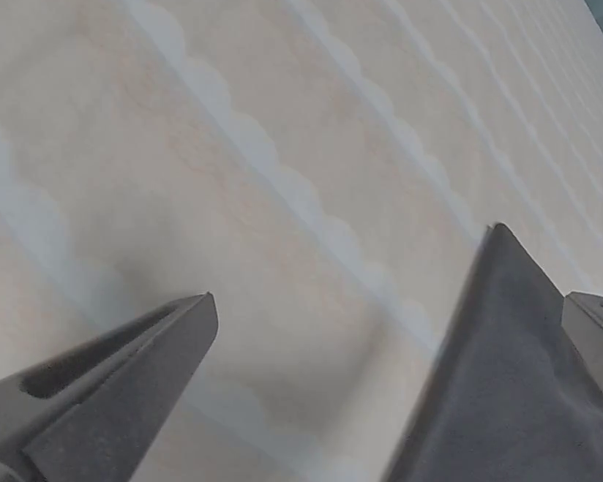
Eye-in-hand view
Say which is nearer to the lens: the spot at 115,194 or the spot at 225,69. the spot at 115,194
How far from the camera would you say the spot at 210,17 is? 144 millimeters
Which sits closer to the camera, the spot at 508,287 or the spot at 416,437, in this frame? the spot at 416,437
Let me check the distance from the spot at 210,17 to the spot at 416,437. 202 millimeters
